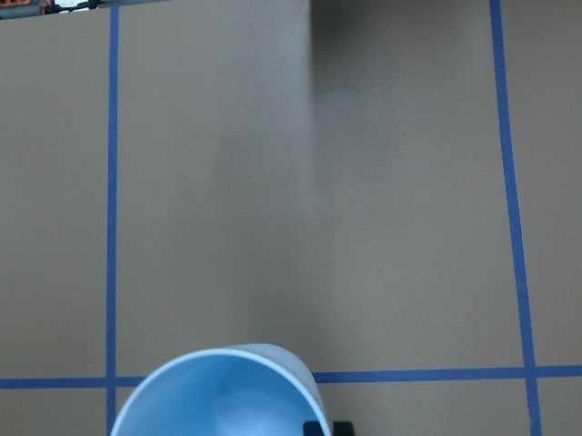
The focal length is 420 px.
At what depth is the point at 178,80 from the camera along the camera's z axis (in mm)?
443

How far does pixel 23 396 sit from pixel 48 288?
0.367 feet

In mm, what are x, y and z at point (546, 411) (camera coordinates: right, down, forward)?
(229, 176, 375)

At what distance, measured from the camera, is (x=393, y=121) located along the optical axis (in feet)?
1.362

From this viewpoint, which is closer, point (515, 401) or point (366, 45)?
point (515, 401)

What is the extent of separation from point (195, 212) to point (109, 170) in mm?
104

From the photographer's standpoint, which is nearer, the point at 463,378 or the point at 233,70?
the point at 463,378

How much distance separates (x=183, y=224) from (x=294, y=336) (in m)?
0.157

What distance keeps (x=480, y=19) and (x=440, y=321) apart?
299 mm

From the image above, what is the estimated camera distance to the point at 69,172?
1.460 ft

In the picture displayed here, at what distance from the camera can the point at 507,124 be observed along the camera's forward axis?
40.4cm

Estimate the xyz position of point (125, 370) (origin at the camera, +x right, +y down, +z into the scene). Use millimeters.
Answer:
(-166, 154, 418)

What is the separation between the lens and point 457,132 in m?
0.408

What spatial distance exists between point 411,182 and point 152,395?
0.985 feet

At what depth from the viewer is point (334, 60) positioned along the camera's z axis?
0.427m

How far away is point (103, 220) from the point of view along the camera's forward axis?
43.6 cm

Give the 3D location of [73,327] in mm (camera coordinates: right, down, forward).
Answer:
(-223, 114, 428)

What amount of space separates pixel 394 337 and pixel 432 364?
0.042m

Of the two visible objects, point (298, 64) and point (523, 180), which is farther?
point (298, 64)

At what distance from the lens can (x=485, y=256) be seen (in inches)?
15.49

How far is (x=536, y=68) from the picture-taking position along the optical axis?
406 millimetres
